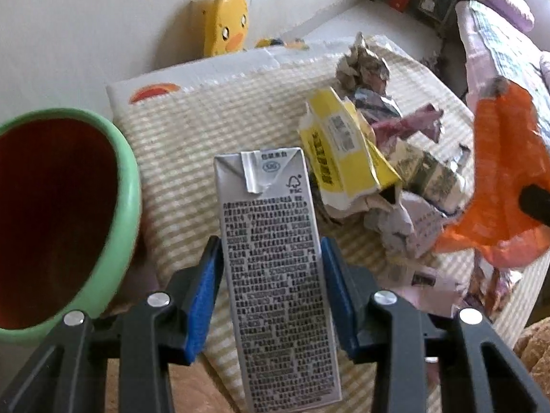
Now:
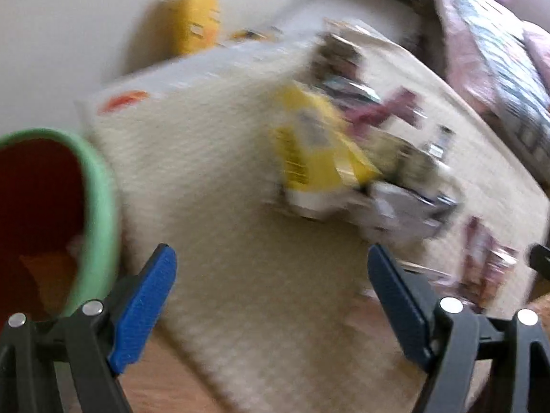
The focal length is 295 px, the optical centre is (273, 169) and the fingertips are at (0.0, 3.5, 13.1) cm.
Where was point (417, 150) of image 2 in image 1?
[437, 163]
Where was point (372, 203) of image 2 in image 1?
[393, 209]
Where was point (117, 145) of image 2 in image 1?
[146, 134]
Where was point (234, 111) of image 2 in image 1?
[261, 111]
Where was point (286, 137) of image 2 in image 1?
[313, 139]
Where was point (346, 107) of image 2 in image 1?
[370, 118]
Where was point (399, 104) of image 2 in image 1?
[421, 119]
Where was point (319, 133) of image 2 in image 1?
[346, 139]
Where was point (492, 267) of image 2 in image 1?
[499, 280]
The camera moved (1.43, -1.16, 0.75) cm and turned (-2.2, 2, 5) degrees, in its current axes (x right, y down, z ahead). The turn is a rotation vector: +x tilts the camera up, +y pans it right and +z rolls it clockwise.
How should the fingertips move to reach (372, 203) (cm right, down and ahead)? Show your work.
In image 1: (393, 209)
Lens distortion: small
Corrected for the turn = (393, 209) rotated by (2.2, -2, -5) degrees = (383, 187)
Disparity in y = 187 - 203 = -16 px
Pixels from centre = 187 - 169 = 18 px
Depth = (focal length * move down - pixels from centre * move ahead) / disparity = (295 * (-1.16) - 18 * 0.75) / (-16) = (-342.2 - 13.5) / (-16) = -355.7 / (-16) = 22.2 cm
Right of the camera ~ 7.8 cm
Down from the camera ~ 2.7 cm
From the fingertips = (right, down, depth) - fingertips = (7.8, 2.7, 22.2) - (0.0, 3.5, 13.1) = (7.8, -0.8, 9.1) cm
Between the fingers? no
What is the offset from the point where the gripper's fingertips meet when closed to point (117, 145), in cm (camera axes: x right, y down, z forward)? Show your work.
In image 1: (146, 134)
Lens distortion: too large to triangulate
Depth ~ 27.2 cm
Right of the camera ~ -16.1 cm
Down from the camera ~ -2.4 cm
From the fingertips = (right, down, depth) - fingertips = (-16.1, -2.4, 27.2) - (0.0, 3.5, 13.1) = (-16.1, -5.9, 14.1) cm
Between the fingers? no
